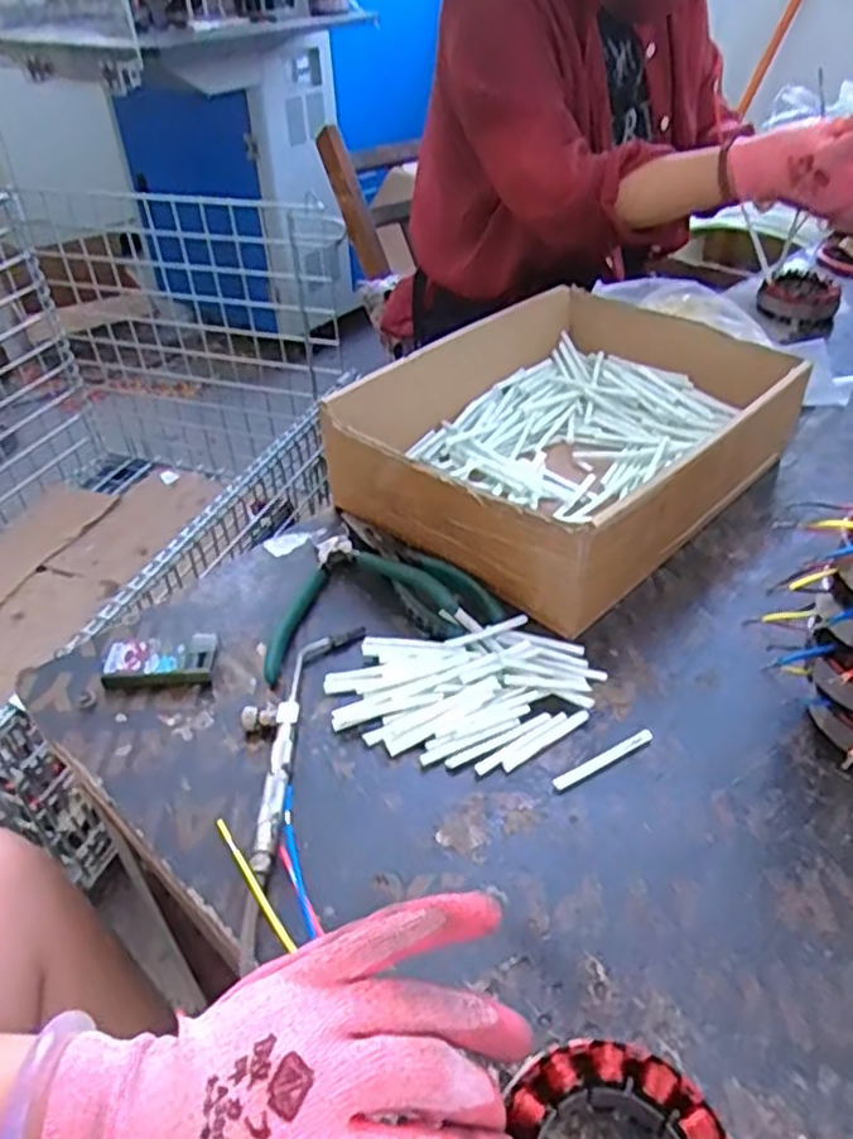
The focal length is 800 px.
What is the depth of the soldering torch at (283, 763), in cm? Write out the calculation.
Edges: (361, 628), (260, 882)
Actual span ~ 15.7 cm
Span in pixels = sqrt((361 - 260)**2 + (882 - 628)**2) = 273 px
Distance = focal length * actual span / span in pixels = 800 * 15.7 / 273 = 46.0 cm
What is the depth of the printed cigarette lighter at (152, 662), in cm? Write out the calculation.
Edges: (103, 666), (215, 659)
Actual span ~ 7.1 cm
Span in pixels = sqrt((215 - 103)**2 + (666 - 659)**2) = 112 px
Distance = focal length * actual span / span in pixels = 800 * 7.1 / 112 = 50.7 cm
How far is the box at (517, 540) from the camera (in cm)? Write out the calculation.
Edges: (334, 503), (808, 368)
Actual span ~ 39.0 cm
Span in pixels = sqrt((808 - 334)**2 + (503 - 368)**2) = 493 px
Distance = focal length * actual span / span in pixels = 800 * 39.0 / 493 = 63.3 cm
